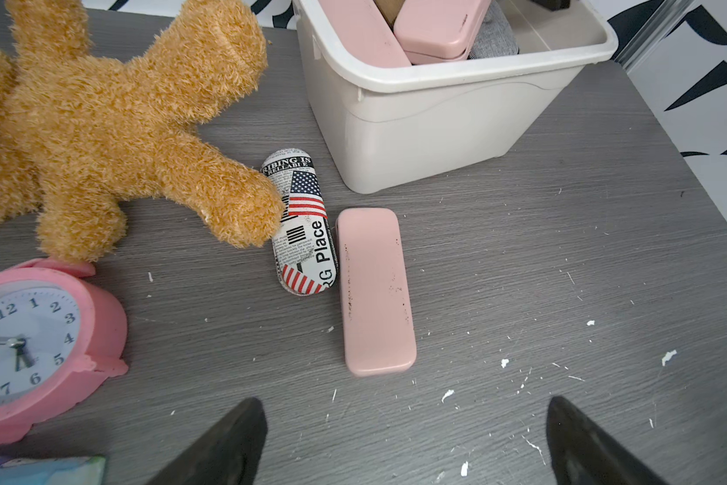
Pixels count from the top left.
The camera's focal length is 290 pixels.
> To slide the teddy bear at (84, 125) to the horizontal centre of the photo, which way should it move, left or right?
right
> If the two vertical halves of the frame changed places, would the pink alarm clock at (64, 321) be found to the right of the centre line?
yes
> If the photo were rotated 360 degrees, which side would the pink alarm clock at (64, 321) end up on, left or right?
left
> With columns numbered from the left edge, is the column shift that would bring the teddy bear at (84, 125) to the centre negative or positive?
positive
